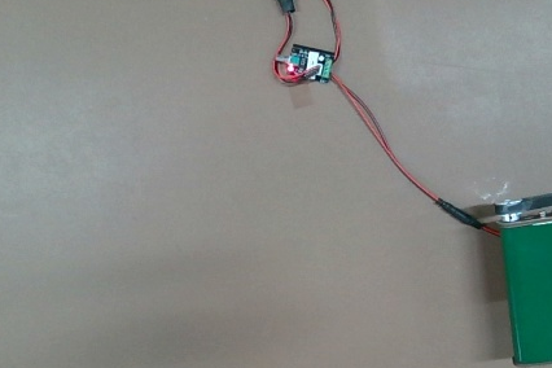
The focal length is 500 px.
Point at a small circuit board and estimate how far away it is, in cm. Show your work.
Location: (305, 58)
Opposite edges: (289, 59), (331, 68)
Apparent size = sqrt((331 - 289)**2 + (68 - 59)**2) = 43 px
Physical size ~ 4.9 cm
Distance from the camera = focal length * physical size / apparent size = 500 * 4.9 / 43 = 57.0 cm
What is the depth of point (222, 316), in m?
0.625
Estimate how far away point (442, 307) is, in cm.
60.2
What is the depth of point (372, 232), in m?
0.598
